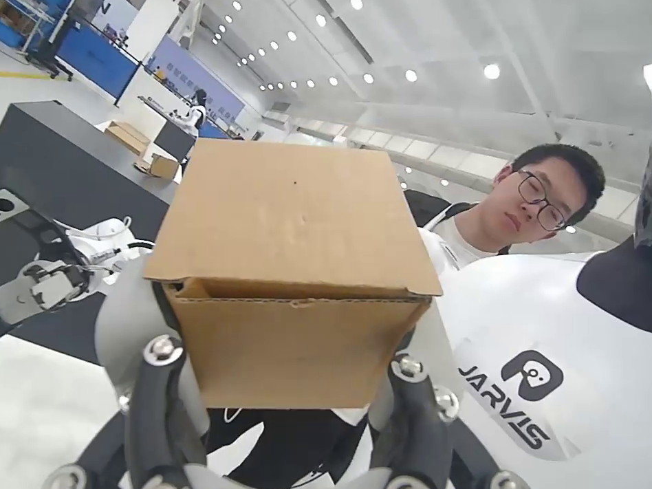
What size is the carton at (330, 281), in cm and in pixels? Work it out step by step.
Actual size ≈ 8.2 cm
Edges: (145, 268), (440, 289)
Apparent size = √((440 - 145)² + (289 - 268)²) = 296 px
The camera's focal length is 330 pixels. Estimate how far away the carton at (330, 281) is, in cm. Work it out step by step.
Distance from the camera = focal length · actual size / apparent size = 330 · 8.2 / 296 = 9.1 cm
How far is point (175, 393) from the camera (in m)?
0.083
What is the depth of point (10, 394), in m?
0.507
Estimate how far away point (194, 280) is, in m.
0.090
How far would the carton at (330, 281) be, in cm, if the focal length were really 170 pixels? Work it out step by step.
Distance from the camera = focal length · actual size / apparent size = 170 · 8.2 / 296 = 4.7 cm
